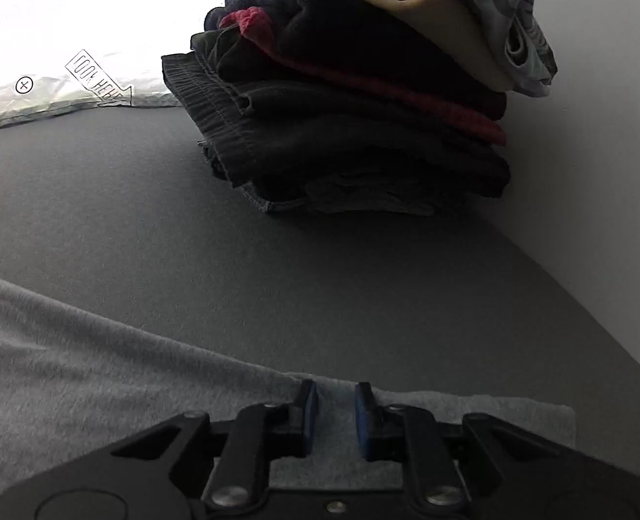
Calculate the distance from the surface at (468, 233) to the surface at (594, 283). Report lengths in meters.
0.151 m.
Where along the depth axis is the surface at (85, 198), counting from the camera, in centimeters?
25.4 cm.
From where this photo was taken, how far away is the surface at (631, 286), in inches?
10.5 in.
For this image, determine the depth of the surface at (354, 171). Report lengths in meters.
0.253 m.
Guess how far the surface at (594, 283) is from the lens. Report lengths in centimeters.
30.3 cm.
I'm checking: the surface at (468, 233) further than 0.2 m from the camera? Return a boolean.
True
